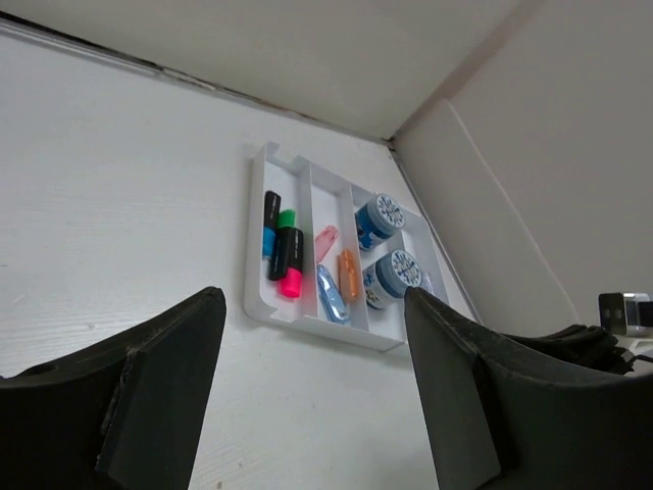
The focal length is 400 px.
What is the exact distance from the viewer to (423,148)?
0.93 metres

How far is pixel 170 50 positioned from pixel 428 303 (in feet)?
1.87

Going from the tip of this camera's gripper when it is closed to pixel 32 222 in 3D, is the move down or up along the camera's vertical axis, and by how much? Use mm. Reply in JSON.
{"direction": "up", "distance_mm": 41}

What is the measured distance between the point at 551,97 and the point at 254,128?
0.55m

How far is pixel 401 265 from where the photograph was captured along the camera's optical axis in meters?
0.55

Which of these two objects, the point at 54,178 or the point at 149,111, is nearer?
the point at 54,178

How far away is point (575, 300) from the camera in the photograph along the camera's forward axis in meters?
0.71

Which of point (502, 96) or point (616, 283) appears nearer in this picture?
point (616, 283)

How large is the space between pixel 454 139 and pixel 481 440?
882 millimetres

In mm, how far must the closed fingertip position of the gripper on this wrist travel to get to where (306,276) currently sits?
356

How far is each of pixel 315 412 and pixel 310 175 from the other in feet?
1.09

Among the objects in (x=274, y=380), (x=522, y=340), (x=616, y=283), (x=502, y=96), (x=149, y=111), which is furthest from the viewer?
(x=502, y=96)

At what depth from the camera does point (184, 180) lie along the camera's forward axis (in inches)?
18.79

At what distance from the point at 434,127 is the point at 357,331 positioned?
0.60m

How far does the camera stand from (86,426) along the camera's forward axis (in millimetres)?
67

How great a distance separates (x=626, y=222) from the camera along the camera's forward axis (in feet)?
2.14

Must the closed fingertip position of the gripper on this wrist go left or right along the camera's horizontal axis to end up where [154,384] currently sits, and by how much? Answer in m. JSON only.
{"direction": "left", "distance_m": 0.035}

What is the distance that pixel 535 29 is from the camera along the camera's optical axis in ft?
2.44

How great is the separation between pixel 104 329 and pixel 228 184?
0.807 ft

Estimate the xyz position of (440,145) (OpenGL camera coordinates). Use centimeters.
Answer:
(25.0, 23.8, -90.0)

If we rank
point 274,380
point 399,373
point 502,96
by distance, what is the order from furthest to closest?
point 502,96 → point 399,373 → point 274,380

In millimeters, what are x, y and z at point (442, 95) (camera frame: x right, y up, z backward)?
(253, 348, -892)

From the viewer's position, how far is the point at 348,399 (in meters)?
0.47

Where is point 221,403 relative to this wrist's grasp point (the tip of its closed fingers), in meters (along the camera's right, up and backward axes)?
(-0.095, -0.127, -0.223)

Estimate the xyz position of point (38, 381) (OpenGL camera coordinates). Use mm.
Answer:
(-48, -21, -65)

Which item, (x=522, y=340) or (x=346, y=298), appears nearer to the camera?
(x=522, y=340)

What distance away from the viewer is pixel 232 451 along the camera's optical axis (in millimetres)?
356
